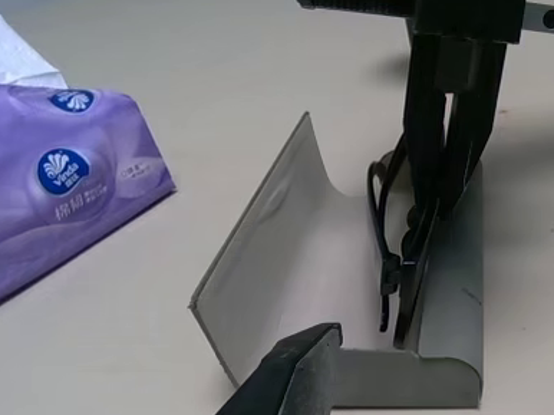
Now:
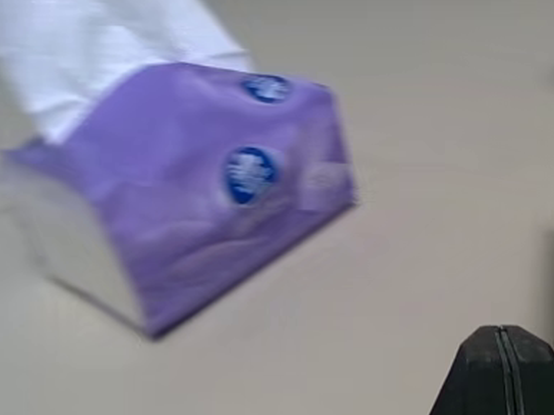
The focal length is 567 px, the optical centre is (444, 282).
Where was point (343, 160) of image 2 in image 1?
[156, 154]
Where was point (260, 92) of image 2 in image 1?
[68, 104]
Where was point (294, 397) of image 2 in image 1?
[100, 332]
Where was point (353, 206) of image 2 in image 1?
[174, 191]
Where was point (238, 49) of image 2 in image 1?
[52, 70]
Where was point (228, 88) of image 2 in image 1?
[36, 103]
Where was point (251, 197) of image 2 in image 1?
[64, 188]
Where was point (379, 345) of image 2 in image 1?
[172, 290]
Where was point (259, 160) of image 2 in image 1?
[67, 158]
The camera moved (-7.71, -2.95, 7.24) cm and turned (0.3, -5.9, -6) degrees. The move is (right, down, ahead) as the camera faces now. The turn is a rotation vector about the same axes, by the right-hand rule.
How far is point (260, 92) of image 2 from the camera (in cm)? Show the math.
Same point in image 1: (68, 104)
Lens distortion: too large to triangulate
Depth ~ 23.7 cm
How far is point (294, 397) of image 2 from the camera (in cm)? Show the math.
Same point in image 1: (100, 332)
Lens distortion: small
Corrected for the turn = (100, 332) rotated by (-0.3, 5.9, 6) degrees = (172, 301)
Parallax in x = 172 - 294 = -122 px
Pixels from centre = 172 - 444 = -272 px
Depth = (focal length * move right - pixels from centre * move ahead) / parallax = (567 * (-7.71) - (-272) * 7.24) / (-122) = (-4371.57 - (-1969.28)) / (-122) = -2402.29 / (-122) = 19.7 cm
